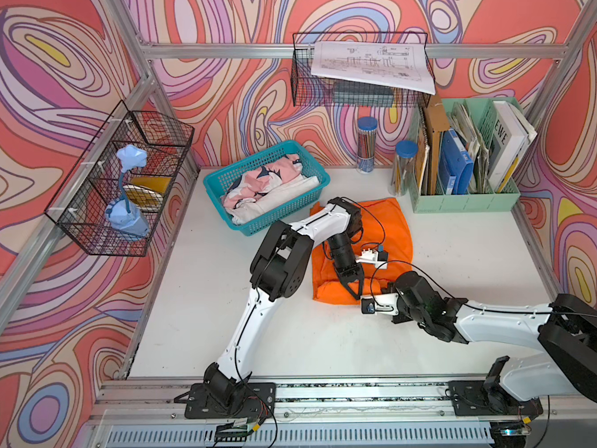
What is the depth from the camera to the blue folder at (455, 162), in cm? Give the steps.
Opposite edges: (455, 129), (455, 195)
Actual size ≈ 20.3 cm
Size in the image = 195 - 129 = 66 px
Focal length ≈ 330 px
Depth = focal length × actual size / size in the image = 330 × 20.3 / 66 = 101.5 cm
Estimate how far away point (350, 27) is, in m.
0.884
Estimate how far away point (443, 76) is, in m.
0.990
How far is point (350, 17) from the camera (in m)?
0.870
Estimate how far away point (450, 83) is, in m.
1.017
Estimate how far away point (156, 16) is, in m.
0.854
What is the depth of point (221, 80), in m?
0.999
